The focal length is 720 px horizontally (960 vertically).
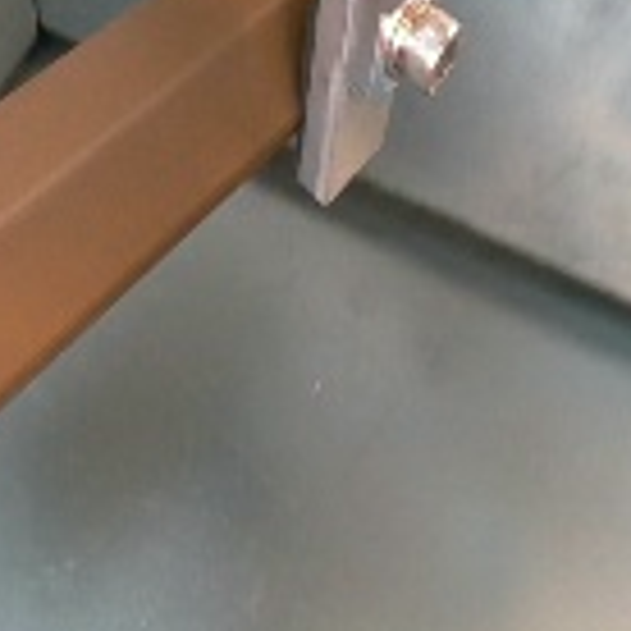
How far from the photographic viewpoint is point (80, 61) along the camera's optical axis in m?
0.12

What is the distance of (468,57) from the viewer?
22.3 centimetres

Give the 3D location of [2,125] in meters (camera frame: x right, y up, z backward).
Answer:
(-0.051, 0.023, -0.110)

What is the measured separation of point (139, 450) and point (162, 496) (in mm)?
12

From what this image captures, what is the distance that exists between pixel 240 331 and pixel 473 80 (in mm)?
92

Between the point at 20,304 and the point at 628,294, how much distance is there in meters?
0.18

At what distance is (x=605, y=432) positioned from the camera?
0.718 feet

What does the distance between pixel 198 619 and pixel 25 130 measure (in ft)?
0.35

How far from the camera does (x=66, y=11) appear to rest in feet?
0.80

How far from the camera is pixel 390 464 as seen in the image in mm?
205

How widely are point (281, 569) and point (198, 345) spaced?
0.05 meters

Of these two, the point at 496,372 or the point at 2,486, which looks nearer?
the point at 2,486

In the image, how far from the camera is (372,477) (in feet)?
0.67

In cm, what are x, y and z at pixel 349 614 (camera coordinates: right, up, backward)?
(0.8, -5.6, -18.7)

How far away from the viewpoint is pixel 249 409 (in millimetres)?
206

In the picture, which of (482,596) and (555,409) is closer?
(482,596)

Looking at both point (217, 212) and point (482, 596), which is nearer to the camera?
point (482, 596)

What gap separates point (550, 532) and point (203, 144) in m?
0.13

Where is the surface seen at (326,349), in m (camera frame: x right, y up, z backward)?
(0.003, -0.007, -0.217)

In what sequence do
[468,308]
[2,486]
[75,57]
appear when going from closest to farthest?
[75,57] → [2,486] → [468,308]

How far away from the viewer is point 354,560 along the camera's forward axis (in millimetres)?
193

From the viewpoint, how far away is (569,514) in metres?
0.21

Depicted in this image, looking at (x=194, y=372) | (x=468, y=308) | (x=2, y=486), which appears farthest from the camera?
(x=468, y=308)
